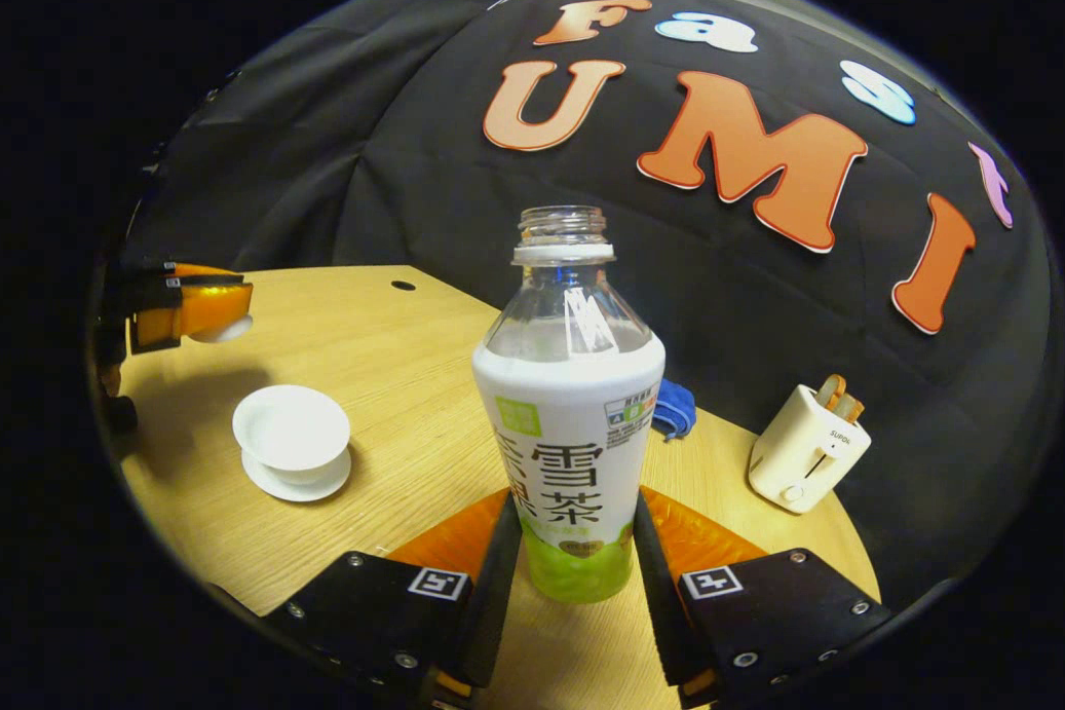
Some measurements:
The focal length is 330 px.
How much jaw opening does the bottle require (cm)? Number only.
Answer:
4.7
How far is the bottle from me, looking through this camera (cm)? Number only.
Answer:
7.8
